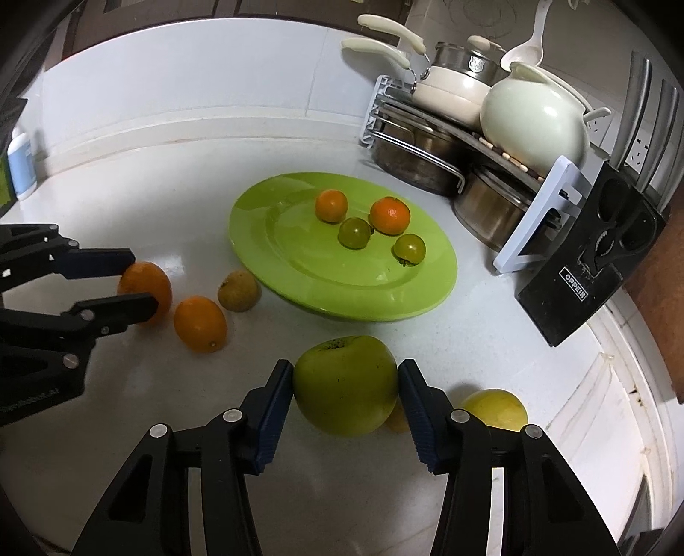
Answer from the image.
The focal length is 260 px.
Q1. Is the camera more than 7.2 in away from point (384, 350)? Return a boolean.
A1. false

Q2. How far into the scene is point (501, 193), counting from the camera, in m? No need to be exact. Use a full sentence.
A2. From the lens, point (501, 193) is about 0.28 m away.

